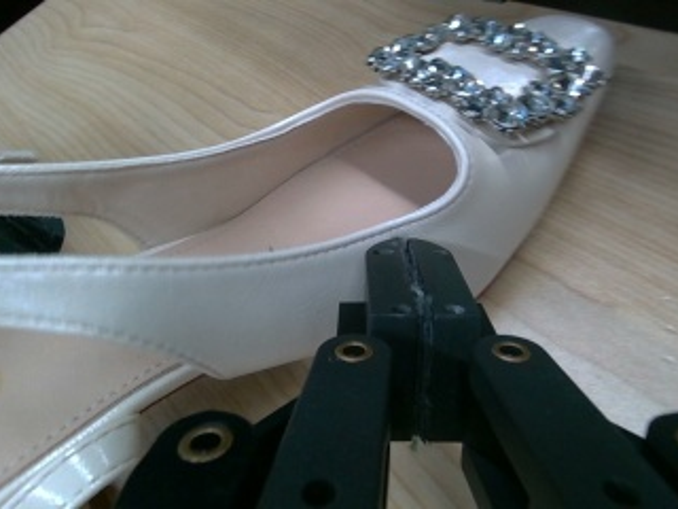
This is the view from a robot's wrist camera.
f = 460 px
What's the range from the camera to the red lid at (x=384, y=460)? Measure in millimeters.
I can't find the red lid in this picture.
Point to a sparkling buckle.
(x=486, y=73)
